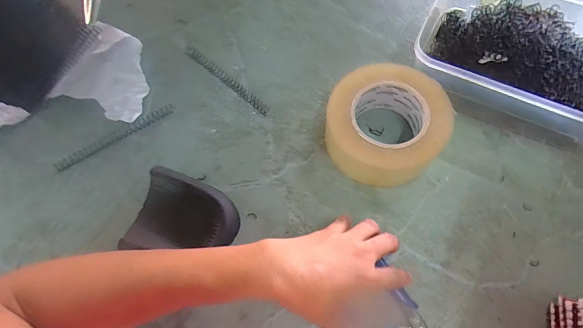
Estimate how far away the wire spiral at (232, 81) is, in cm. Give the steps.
Edge pixels: (186, 46), (268, 112)
Real span ≈ 14.1 cm
Apparent span = √((268 − 186)² + (112 − 46)²) = 105 px
Focal length ≈ 330 px
Distance = focal length × real span / apparent span = 330 × 14.1 / 105 = 44.3 cm
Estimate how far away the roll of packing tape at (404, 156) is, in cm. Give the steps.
Edge pixels: (325, 125), (453, 125)
Real span ≈ 14.5 cm
Apparent span = 453 − 325 = 128 px
Distance = focal length × real span / apparent span = 330 × 14.5 / 128 = 37.4 cm
